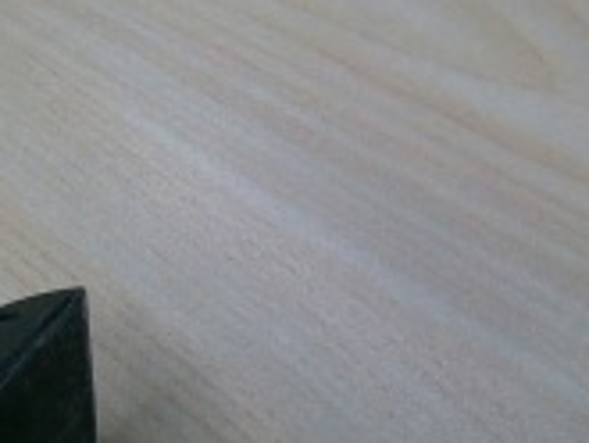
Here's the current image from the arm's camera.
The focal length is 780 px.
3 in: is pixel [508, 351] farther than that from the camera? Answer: yes
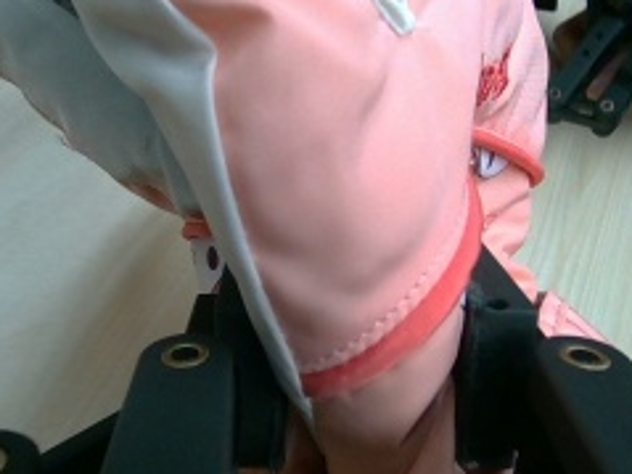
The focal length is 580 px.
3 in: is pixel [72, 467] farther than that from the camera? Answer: no
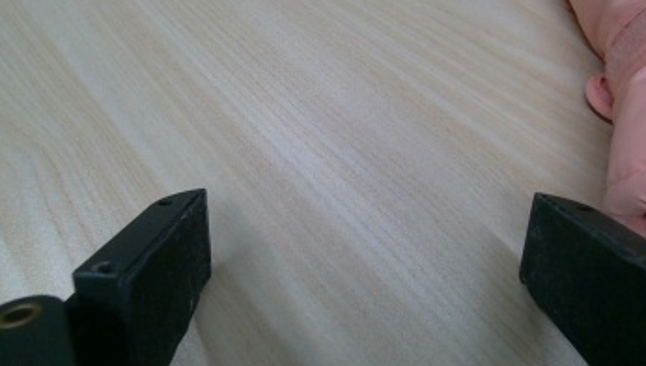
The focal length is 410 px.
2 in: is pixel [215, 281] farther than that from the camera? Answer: yes
